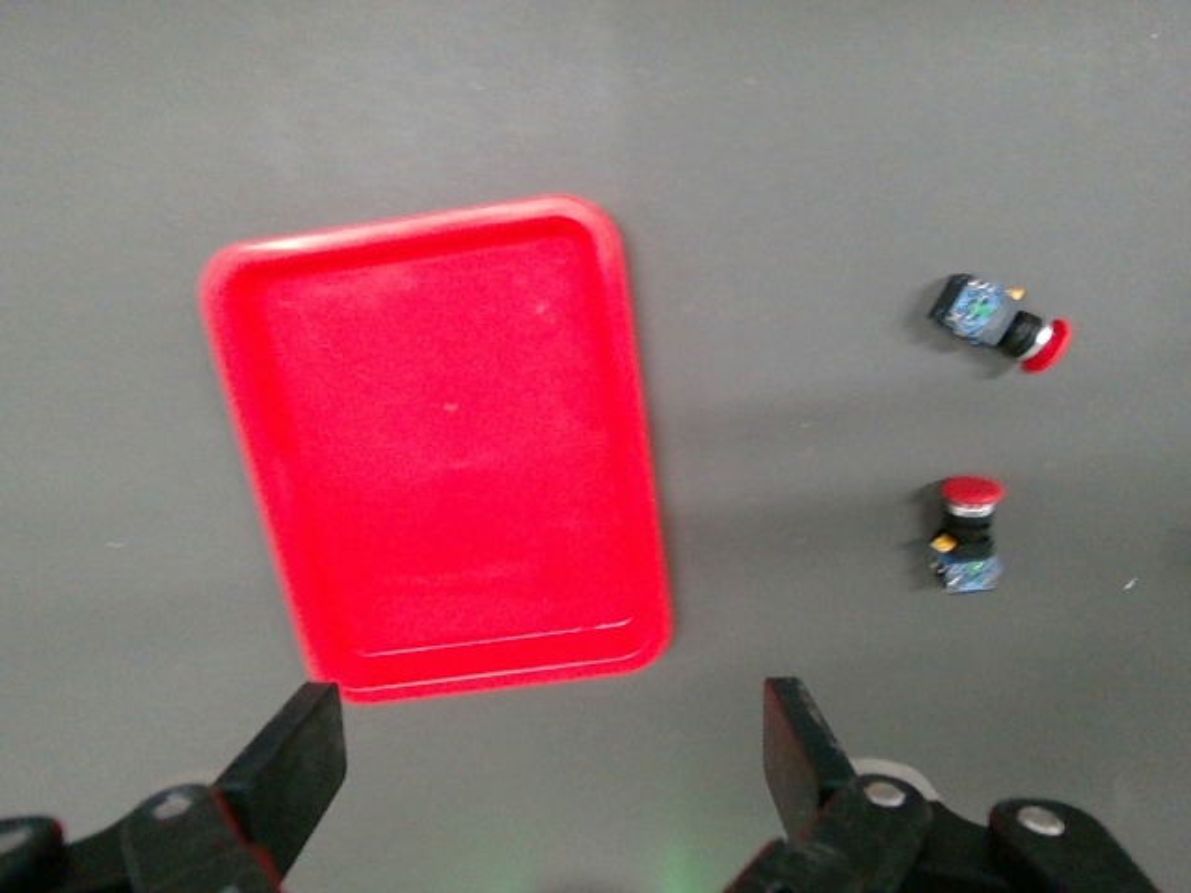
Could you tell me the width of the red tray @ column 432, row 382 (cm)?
I'd put it at 26.6cm.
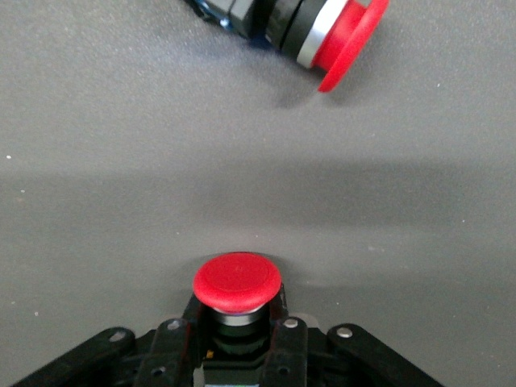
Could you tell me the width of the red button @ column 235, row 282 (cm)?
I'd put it at 3.8cm.
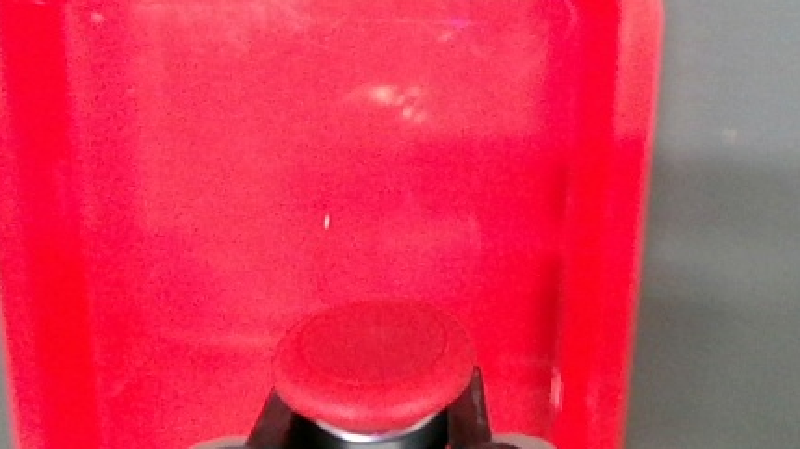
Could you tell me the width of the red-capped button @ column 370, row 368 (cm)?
I'd put it at 3.8cm.
